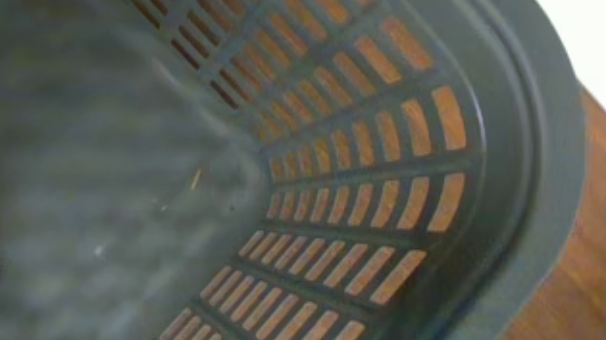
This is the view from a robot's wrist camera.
Input: What is the distance between the camera and the point at <381, 187>? (Unit: cm) Number only.
Output: 30.1
Input: camera-to-point at <210, 281> minus camera-to-point at <341, 39>? (Unit: cm) Number only.
Output: 13.9
Input: Identify whichever of the point at <545, 48> and the point at <593, 170> lies farther from the camera.
Output: point at <593, 170>
Input: Quick one: depth of the point at <145, 79>? (Unit: cm) Number only.
Output: 42.5
Input: What's the depth to the point at <14, 187>? (Unit: cm) Number only.
Output: 39.5
